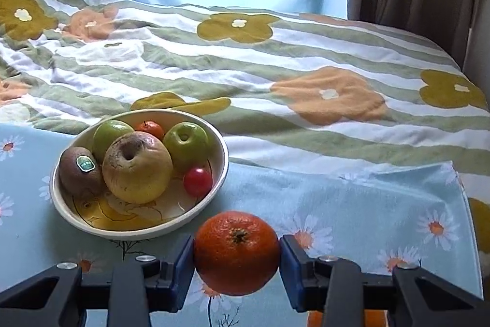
Q1. If a box is put right beside the yellowish apple on its right-hand side in the picture, is it horizontally closer to the smaller orange at x=237, y=261 than the yellowish apple is?
A1. yes

Q2. If the photo were read like a map with north at the top, which of the kiwi or the smaller orange at x=237, y=261 would be further south?
A2. the smaller orange

Q3. If the smaller orange at x=237, y=261 were knocked directly away from the kiwi, would it slide toward the left or right edge of the picture?
A3. right

Q4. Working up from the photo's lower edge, would the smaller orange at x=237, y=261 be met later than the yellowish apple?
A4. no

Q5. If you stood where the camera is, facing the same way, which way, left or right, would you turn your head to look straight at the kiwi?
A5. left

